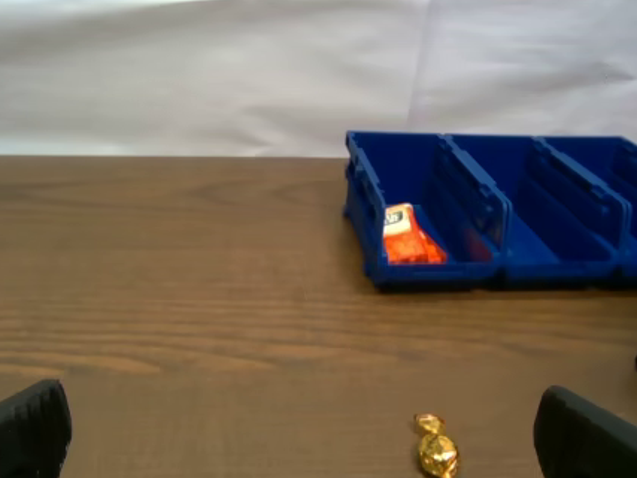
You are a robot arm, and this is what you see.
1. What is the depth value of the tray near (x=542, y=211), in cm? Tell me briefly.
That's 46.4 cm.
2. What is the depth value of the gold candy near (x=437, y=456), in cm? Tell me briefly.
That's 26.3 cm.
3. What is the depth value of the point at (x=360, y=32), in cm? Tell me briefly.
That's 52.7 cm.
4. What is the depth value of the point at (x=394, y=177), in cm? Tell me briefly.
That's 48.6 cm.
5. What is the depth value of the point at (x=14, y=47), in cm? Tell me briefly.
That's 49.3 cm.
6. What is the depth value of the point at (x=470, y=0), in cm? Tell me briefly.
That's 52.6 cm.
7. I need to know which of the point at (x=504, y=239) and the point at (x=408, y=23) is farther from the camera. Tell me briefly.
The point at (x=408, y=23) is further away.
